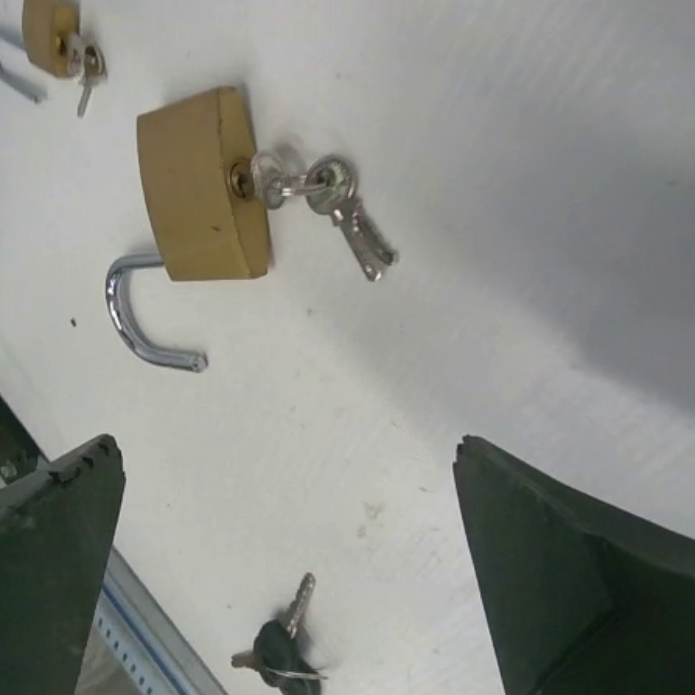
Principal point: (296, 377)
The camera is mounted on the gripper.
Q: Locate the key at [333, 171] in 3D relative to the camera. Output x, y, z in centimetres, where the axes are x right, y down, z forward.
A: (1.2, -6.7, 19.8)
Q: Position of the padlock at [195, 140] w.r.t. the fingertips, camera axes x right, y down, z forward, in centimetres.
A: (-3.5, -10.2, 6.6)
